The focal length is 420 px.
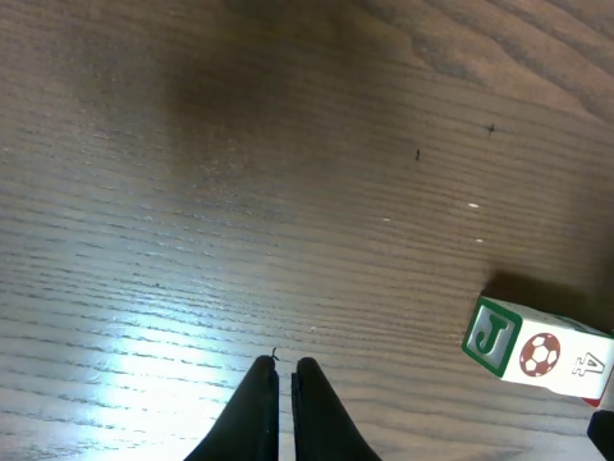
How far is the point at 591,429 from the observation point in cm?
21.4

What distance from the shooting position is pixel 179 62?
153 millimetres

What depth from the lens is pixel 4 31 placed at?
0.445 feet

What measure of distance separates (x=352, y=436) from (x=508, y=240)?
0.173 meters

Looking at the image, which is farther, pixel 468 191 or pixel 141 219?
pixel 468 191

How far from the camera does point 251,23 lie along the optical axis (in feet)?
0.515

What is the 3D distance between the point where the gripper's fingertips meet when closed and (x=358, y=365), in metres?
0.111

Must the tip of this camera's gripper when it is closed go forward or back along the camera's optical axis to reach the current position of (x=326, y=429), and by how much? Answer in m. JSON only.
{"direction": "back", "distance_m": 0.033}

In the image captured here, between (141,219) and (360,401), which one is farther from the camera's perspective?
(360,401)

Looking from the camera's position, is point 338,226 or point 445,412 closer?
point 338,226

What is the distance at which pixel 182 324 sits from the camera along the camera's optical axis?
0.171m

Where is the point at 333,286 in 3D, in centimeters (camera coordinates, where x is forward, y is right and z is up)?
(18.6, 1.1, -2.5)

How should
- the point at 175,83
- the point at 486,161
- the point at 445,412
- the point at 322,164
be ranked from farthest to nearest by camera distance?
the point at 445,412 → the point at 486,161 → the point at 322,164 → the point at 175,83

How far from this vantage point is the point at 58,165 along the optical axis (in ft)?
0.484

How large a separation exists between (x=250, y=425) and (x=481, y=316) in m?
0.168

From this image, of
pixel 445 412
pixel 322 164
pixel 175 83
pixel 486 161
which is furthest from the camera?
pixel 445 412

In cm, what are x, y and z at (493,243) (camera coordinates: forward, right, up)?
(20.5, 8.9, -0.6)

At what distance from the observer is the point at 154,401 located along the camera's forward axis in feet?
0.569

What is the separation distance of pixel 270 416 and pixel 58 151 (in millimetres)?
128

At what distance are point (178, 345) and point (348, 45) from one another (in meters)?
0.142

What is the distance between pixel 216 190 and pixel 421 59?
0.102 m

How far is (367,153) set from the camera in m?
0.179

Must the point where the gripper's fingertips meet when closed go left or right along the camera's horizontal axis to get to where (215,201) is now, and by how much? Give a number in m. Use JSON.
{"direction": "left", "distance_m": 0.031}

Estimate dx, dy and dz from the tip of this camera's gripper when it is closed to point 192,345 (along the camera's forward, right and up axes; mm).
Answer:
(79, -43, -15)

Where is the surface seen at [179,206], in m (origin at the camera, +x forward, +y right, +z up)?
(0.162, -0.050, 0.009)

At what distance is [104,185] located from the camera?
0.153 meters

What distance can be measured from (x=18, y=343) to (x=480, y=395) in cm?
21.7
